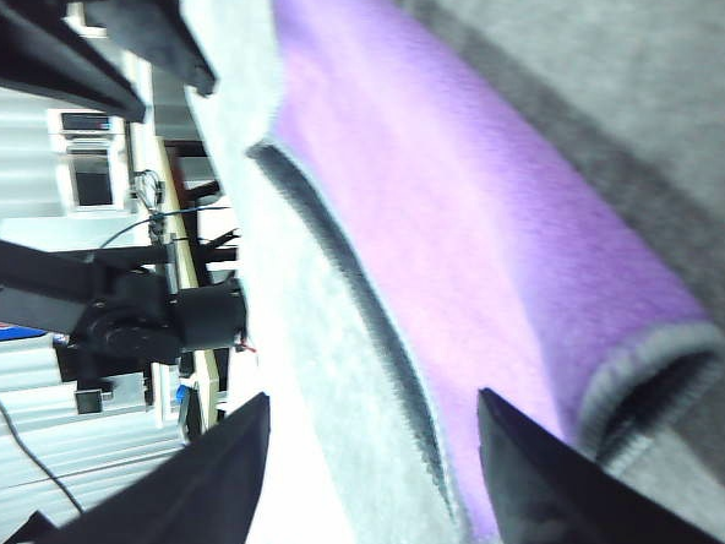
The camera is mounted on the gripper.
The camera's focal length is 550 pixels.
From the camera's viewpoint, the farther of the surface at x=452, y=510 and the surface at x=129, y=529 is the surface at x=452, y=510.
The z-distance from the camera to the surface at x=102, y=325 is 46.8 centimeters.
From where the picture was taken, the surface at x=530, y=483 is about 9.0 centimeters away.
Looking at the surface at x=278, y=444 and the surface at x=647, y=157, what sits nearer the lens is the surface at x=647, y=157.
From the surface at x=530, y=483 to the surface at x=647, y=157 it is 7.1 centimeters.
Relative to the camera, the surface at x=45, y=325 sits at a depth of 44.8 centimeters.
